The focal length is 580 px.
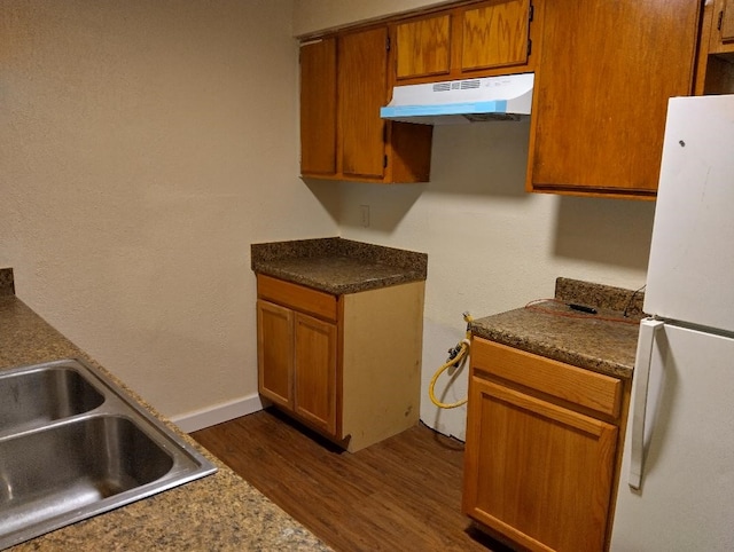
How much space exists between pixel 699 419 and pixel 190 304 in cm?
235

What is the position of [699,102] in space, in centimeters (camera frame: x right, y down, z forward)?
(82, -43, 142)

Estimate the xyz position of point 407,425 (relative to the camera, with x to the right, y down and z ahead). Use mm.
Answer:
(225, 825, 3186)

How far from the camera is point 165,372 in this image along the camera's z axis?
9.80 feet

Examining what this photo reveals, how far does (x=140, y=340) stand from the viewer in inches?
113

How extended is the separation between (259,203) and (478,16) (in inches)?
59.2

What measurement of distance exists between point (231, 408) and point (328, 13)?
2187mm

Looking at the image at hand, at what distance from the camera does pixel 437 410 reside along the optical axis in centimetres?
313

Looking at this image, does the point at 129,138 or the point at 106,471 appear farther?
the point at 129,138

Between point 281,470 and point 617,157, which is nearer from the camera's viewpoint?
point 617,157

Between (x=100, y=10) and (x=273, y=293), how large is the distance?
60.9 inches

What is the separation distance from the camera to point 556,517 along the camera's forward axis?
6.40ft

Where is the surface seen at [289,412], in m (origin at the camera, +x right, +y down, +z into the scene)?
(-0.43, 0.76, 3.20)

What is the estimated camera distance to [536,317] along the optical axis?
7.25ft

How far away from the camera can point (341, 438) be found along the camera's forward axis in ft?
9.45

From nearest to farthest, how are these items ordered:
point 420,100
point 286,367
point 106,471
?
point 106,471 < point 420,100 < point 286,367

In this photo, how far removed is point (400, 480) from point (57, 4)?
2568 millimetres

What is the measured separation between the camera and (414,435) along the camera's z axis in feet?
10.2

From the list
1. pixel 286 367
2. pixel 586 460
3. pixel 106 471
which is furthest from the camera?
pixel 286 367

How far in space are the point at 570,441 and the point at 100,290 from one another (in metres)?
2.14

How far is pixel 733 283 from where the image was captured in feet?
4.56

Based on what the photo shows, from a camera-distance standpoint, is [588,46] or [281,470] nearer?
[588,46]

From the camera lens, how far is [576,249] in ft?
7.87
